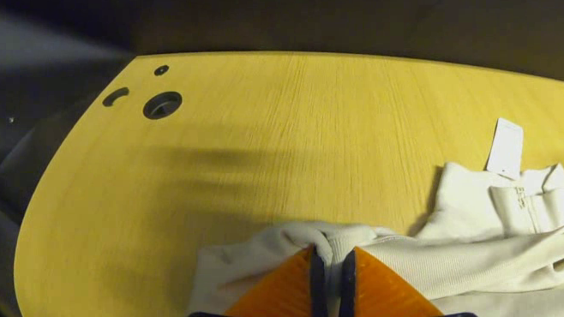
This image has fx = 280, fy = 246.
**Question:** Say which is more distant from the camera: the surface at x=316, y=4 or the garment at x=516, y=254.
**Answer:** The surface at x=316, y=4 is deeper.

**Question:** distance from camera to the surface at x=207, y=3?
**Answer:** About 29.2 centimetres from the camera.

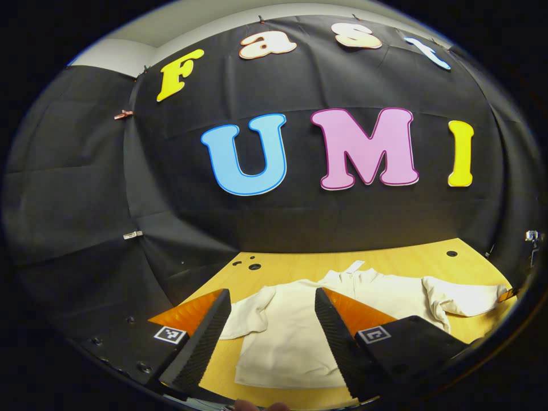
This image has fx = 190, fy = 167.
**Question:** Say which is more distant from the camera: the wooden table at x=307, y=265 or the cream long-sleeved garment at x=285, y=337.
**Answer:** The wooden table is deeper.

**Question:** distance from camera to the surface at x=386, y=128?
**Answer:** About 47.1 centimetres from the camera.

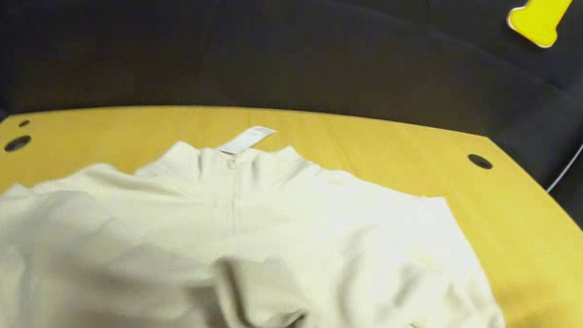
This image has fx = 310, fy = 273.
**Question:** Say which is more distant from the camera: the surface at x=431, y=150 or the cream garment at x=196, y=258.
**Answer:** The surface at x=431, y=150 is deeper.

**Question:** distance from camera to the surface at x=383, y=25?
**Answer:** About 43.4 centimetres from the camera.

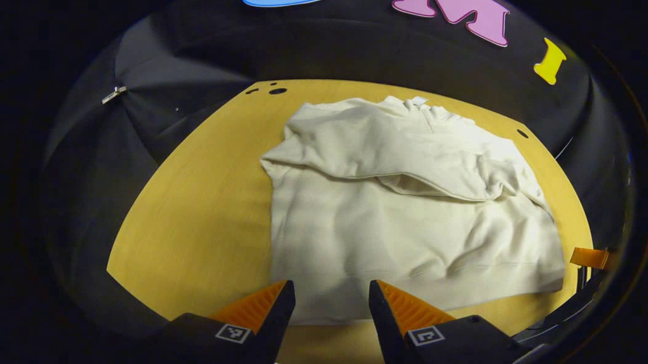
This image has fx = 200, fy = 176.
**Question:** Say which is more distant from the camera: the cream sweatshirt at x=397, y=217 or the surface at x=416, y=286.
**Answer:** The cream sweatshirt at x=397, y=217 is deeper.

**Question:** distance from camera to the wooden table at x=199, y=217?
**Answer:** About 22.0 centimetres from the camera.

